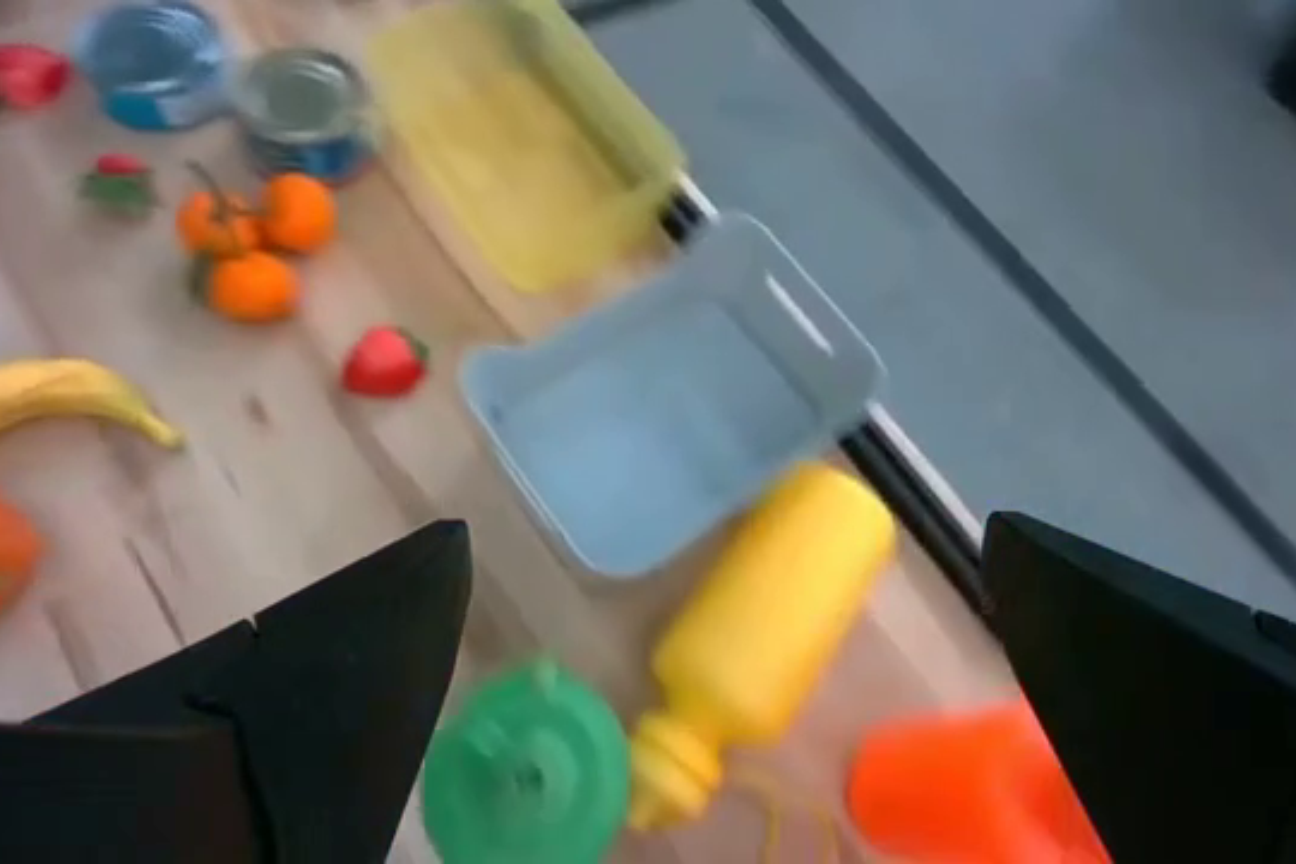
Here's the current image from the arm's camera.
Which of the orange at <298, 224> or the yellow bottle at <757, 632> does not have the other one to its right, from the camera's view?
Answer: the yellow bottle
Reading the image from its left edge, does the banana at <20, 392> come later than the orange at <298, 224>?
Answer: no
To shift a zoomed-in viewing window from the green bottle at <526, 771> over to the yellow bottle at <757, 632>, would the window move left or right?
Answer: right
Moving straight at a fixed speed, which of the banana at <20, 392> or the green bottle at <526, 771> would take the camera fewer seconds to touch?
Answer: the green bottle
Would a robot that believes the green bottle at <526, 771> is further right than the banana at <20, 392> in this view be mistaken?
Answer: no
